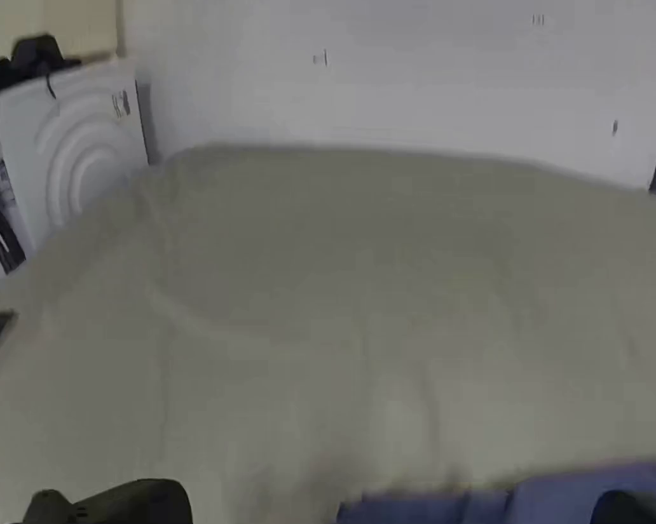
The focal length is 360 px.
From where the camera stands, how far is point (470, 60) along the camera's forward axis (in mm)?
946

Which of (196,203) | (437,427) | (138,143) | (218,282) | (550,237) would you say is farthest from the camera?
(138,143)

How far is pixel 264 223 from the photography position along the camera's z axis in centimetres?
58.2

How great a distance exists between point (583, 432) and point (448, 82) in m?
1.05

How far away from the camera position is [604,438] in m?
0.22

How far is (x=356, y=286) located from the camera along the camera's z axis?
42.1cm

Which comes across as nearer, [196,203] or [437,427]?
[437,427]

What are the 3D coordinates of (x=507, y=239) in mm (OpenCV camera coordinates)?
(279, -42, 521)

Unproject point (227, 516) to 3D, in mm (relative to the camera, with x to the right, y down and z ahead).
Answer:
(-80, 174, 207)

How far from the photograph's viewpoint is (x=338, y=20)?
966 millimetres

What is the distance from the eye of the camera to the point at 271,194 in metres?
0.71

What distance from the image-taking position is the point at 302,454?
0.810ft

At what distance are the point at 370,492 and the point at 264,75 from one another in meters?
1.19

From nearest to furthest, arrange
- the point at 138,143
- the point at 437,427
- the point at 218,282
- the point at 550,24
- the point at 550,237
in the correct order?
the point at 437,427 → the point at 218,282 → the point at 550,237 → the point at 550,24 → the point at 138,143

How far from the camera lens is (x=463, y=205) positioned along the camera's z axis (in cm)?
64.3

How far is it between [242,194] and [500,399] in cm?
60.0

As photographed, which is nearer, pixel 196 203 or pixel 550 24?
pixel 196 203

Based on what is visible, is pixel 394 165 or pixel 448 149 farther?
pixel 448 149

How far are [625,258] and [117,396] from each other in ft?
2.47

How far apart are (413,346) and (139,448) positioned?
0.881 feet

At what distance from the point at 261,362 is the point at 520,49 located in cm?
113.6

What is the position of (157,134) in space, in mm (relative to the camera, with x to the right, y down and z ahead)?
(-650, -492, 1243)

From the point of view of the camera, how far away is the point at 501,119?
39.88 inches
